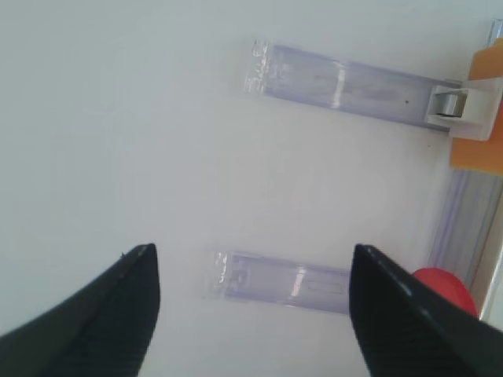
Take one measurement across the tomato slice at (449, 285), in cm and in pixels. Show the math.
True span: about 4.4 cm
Edges: (423, 267), (475, 304)
Span in the image = sqrt((475 - 423)^2 + (304 - 267)^2) = 64 px
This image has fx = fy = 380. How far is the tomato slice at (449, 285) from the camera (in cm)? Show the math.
Distance = focal length * true span / span in the image = 380 * 4.4 / 64 = 26.1 cm
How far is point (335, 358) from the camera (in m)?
0.308
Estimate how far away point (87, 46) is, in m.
0.260
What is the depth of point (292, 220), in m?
0.288
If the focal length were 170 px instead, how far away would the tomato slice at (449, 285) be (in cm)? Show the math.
Distance = focal length * true span / span in the image = 170 * 4.4 / 64 = 11.7 cm
